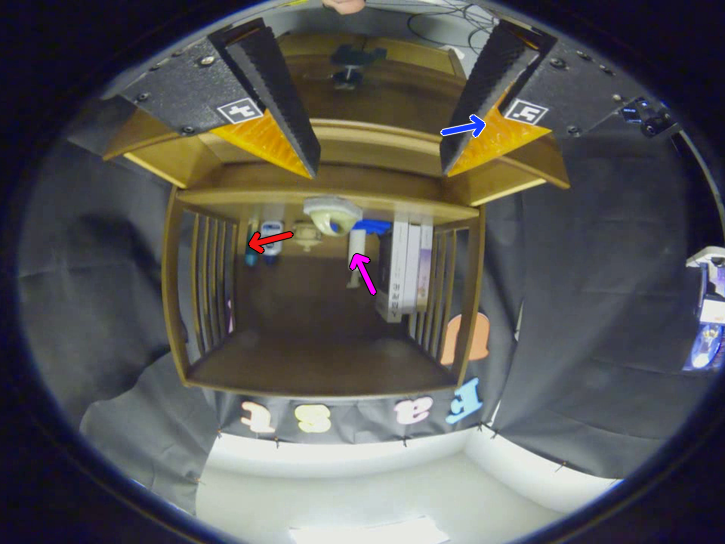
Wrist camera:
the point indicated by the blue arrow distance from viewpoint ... 7.6 centimeters
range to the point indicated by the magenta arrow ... 66.4 centimeters
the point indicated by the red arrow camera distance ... 63.6 centimeters
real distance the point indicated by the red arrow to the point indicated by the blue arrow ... 66.9 centimeters
